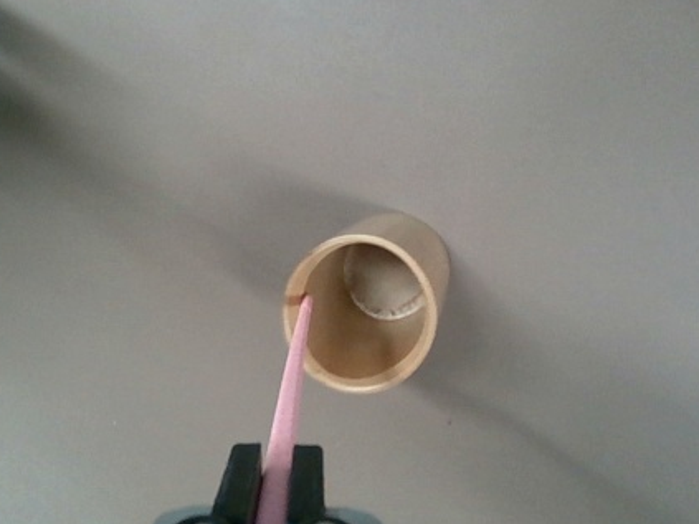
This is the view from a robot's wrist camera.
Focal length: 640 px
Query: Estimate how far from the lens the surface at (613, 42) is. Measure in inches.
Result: 15.6 inches
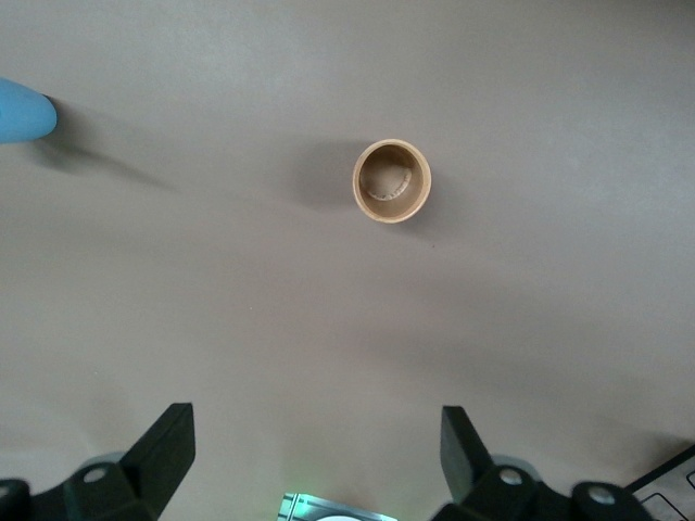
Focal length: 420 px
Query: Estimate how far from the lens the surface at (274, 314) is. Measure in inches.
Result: 23.6 inches
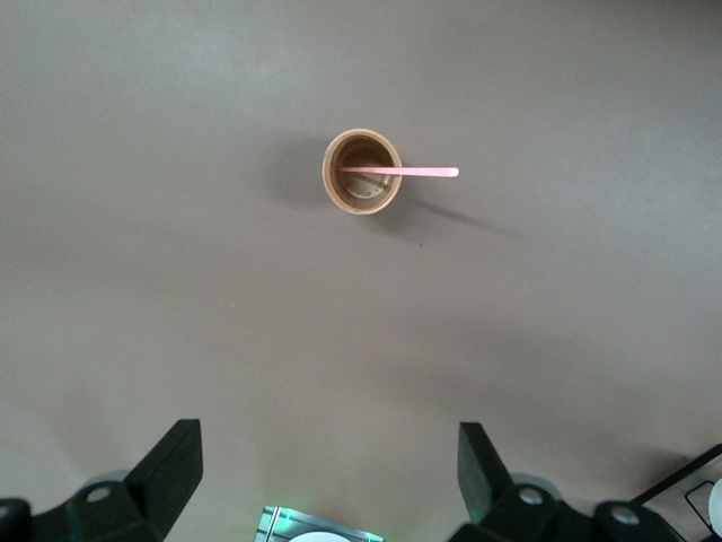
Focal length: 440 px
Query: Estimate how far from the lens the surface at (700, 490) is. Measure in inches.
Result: 25.2 inches
